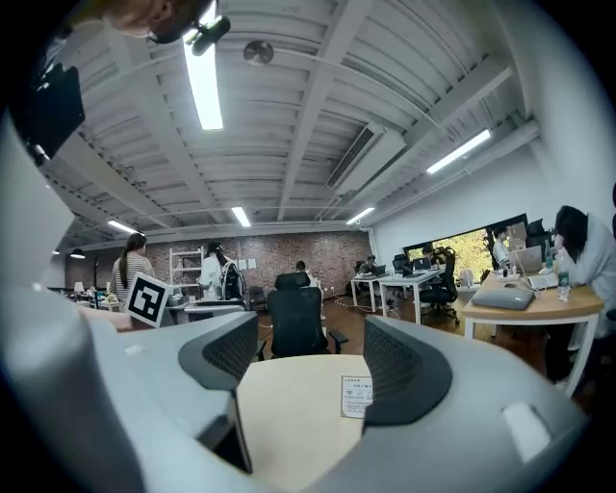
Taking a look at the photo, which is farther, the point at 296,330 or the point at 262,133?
the point at 262,133

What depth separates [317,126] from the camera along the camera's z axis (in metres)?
1.628

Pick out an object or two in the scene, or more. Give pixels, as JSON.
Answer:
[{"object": "card stand", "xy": [354, 396]}]

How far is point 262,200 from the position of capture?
11.192 ft

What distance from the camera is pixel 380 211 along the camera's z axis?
3.970 m

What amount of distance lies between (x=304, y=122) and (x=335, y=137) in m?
0.726

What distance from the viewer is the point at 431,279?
195.3 cm

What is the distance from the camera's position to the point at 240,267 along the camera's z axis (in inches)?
157.11

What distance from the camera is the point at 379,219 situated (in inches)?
163.13

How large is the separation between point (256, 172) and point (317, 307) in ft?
7.924

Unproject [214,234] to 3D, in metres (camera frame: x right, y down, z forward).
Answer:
(-2.835, -0.302, 3.839)

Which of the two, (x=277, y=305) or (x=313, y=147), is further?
(x=313, y=147)

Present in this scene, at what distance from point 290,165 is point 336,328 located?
280.5cm

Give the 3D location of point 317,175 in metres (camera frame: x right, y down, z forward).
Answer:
(0.134, -1.375, 2.743)

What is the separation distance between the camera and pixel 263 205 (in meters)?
3.639

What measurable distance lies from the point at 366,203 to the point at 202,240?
5163mm

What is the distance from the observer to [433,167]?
1.692m

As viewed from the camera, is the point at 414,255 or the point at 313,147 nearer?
the point at 313,147
